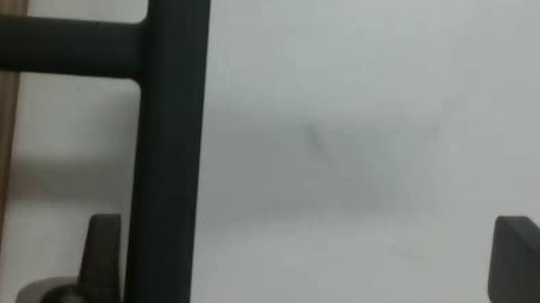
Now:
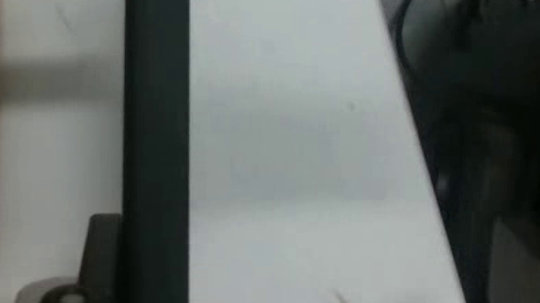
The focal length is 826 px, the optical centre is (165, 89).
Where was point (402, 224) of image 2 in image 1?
out of view
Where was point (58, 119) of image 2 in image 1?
[306, 232]
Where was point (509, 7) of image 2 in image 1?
out of view
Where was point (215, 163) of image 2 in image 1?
[478, 295]
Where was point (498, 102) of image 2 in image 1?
out of view
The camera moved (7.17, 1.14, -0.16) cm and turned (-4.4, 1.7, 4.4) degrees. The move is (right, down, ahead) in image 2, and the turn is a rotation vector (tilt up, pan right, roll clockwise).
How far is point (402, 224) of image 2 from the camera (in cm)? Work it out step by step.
In image 1: out of view, so can't triangulate
Estimated depth ≈ 24.1 cm
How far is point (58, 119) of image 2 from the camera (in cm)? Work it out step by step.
In image 1: (306, 232)
Lens distortion: small
With the camera's turn undone = (306, 232) rotated by (4.4, -1.7, -4.4) degrees = (288, 157)
Disparity in x = 288 − 58 = 230 px
Pixels from centre = 288 − 165 = 123 px
Depth = (focal length × move right − pixels from centre × move ahead) ÷ disparity = (826 × 7.17 − 123 × (-0.16)) ÷ 230 = (5922.42 − (-19.68)) ÷ 230 = 5942.1 ÷ 230 = 25.8 cm
